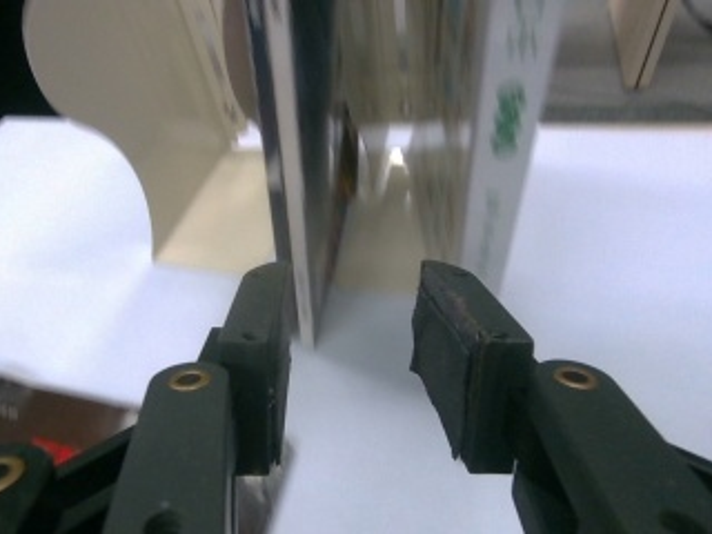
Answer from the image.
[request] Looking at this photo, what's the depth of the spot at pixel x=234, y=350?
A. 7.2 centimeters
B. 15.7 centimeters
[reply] A. 7.2 centimeters
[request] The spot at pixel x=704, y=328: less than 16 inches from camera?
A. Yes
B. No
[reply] A. Yes
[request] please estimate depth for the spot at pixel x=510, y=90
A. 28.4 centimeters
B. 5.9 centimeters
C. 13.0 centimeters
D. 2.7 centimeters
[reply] C. 13.0 centimeters
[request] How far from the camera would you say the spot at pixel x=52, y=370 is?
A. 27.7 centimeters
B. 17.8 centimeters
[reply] A. 27.7 centimeters
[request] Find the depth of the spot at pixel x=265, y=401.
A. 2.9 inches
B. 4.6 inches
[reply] A. 2.9 inches
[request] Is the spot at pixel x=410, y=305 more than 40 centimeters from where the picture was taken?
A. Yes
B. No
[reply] B. No
